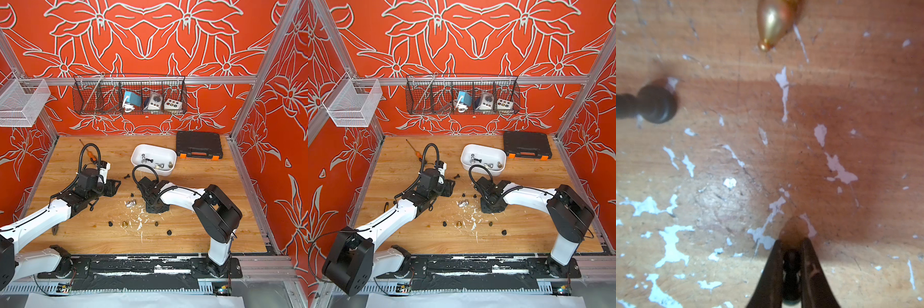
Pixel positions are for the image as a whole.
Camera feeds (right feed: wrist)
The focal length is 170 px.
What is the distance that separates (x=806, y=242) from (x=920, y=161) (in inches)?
2.70

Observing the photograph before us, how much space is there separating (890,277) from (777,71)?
124 millimetres

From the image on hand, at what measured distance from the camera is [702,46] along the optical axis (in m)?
0.079

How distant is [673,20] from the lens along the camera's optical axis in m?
0.078

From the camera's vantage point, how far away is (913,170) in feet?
0.253

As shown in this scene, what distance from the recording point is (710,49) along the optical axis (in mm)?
78

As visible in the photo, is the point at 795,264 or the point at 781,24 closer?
the point at 781,24

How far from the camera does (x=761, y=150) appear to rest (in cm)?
8.6

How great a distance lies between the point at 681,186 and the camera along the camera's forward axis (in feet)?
0.323

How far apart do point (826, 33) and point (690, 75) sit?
6.2 cm

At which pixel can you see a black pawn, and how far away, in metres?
[792, 266], 0.088 metres

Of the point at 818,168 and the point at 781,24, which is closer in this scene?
the point at 781,24

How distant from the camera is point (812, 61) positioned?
7.3cm

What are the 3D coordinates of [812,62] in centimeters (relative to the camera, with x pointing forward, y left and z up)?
(7.3, -1.9, 3.7)

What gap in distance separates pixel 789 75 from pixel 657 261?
4.91 inches

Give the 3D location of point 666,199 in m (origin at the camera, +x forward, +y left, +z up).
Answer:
(0.102, 0.054, -0.023)

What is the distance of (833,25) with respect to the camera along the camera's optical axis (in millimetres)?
68
